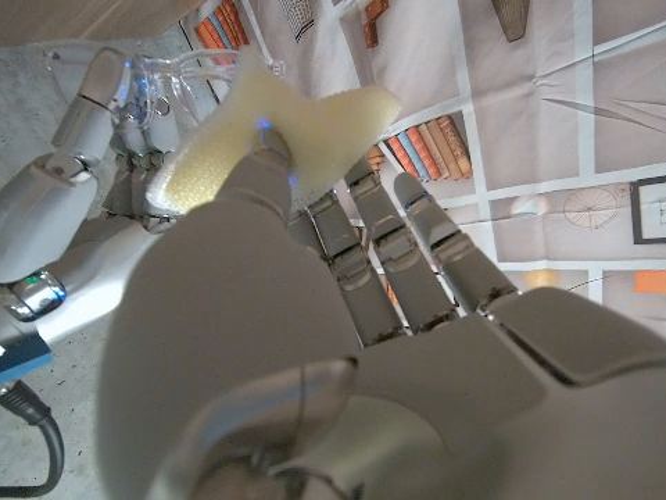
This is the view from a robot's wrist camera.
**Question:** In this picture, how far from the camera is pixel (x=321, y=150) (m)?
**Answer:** about 0.126 m

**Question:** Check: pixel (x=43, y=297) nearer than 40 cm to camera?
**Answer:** yes

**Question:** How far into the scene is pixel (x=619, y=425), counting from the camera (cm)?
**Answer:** about 4.3 cm

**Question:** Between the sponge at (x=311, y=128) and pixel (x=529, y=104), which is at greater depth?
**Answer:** pixel (x=529, y=104)

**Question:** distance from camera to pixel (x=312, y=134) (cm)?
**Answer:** about 12.5 cm

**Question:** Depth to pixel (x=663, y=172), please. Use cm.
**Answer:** about 39.3 cm

